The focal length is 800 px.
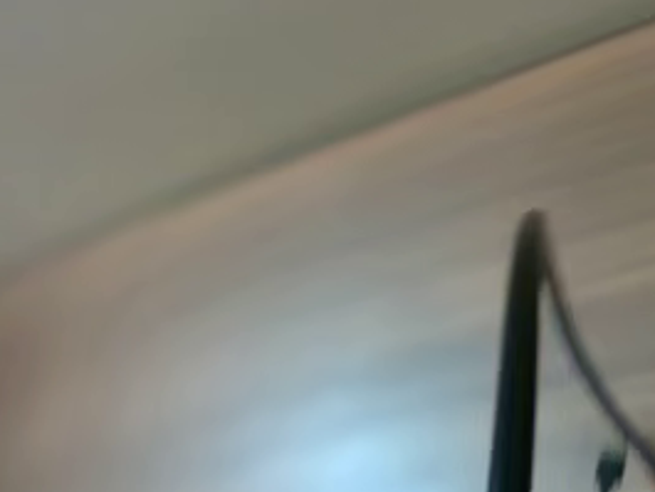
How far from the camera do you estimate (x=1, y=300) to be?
34.58 inches

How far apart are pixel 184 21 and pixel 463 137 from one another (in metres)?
0.204

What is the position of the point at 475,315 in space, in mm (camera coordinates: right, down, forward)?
(99, 46, 522)

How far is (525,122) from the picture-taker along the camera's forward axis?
1.815 ft

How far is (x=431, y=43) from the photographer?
22.52 inches

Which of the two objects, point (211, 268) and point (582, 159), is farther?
point (211, 268)

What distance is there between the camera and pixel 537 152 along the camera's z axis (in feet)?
1.766

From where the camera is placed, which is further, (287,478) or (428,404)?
(287,478)

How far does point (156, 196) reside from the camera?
2.563ft

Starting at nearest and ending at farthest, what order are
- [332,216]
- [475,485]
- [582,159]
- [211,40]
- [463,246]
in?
[475,485], [582,159], [463,246], [211,40], [332,216]

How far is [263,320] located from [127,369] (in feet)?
0.494

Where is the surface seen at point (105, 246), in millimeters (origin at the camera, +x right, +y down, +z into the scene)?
(-201, 2, 803)

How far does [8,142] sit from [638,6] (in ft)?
1.667

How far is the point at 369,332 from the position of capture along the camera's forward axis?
0.572 metres

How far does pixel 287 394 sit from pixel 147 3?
281 millimetres

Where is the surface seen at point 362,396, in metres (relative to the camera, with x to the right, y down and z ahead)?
(0.025, 0.105, 0.557)

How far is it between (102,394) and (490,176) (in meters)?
0.391

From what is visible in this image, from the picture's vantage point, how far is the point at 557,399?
1.524 ft

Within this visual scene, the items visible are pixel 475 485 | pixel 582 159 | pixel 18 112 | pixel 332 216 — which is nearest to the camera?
pixel 475 485

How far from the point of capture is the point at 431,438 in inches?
20.07

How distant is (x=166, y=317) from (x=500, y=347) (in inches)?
12.61

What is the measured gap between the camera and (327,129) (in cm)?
67.3
